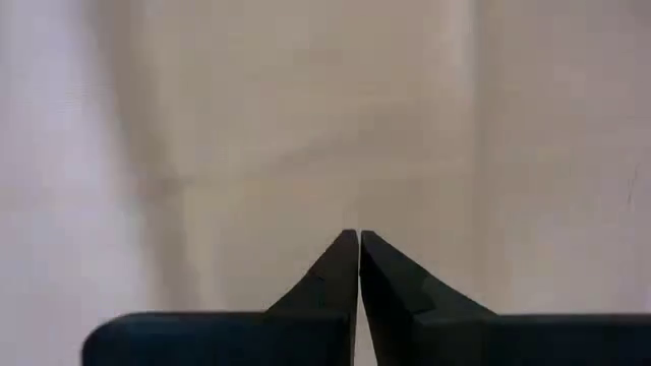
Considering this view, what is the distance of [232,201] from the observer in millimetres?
129

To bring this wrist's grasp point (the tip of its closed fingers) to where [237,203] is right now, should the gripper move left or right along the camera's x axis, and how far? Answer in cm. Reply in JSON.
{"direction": "left", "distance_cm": 4.6}

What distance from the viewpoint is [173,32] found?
111 mm

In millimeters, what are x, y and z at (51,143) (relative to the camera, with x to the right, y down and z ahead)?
(-95, -15, 112)

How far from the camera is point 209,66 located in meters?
0.116

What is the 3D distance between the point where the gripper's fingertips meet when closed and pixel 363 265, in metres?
0.021

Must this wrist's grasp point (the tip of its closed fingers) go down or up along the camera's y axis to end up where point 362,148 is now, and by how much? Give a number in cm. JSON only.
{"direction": "up", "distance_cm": 3.4}

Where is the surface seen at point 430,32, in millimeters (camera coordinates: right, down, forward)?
(40, -60, 128)

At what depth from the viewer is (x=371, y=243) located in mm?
93

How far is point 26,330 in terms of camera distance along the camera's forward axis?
0.125m

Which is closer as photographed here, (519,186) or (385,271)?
(385,271)

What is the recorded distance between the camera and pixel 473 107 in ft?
0.458

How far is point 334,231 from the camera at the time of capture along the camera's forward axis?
0.459ft

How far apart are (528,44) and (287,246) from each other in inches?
5.22

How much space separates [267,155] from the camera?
0.127 m

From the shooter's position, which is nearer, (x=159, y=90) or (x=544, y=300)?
(x=159, y=90)

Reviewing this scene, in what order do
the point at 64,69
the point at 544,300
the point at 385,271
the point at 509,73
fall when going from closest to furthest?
the point at 385,271 < the point at 64,69 < the point at 509,73 < the point at 544,300

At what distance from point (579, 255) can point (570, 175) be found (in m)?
0.047

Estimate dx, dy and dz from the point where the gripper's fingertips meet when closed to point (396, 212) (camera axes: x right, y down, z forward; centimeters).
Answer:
(1.9, -0.7, 3.4)

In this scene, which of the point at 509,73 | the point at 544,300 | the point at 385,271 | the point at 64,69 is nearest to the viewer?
the point at 385,271

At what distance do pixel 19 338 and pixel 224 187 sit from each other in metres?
0.097

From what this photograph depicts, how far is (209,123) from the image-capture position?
120 mm

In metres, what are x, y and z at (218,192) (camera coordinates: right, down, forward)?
(-0.042, 0.003, 0.127)

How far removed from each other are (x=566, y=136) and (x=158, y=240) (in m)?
0.184

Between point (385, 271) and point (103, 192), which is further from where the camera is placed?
point (103, 192)

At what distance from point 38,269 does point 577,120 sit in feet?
0.767

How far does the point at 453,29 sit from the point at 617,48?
83mm
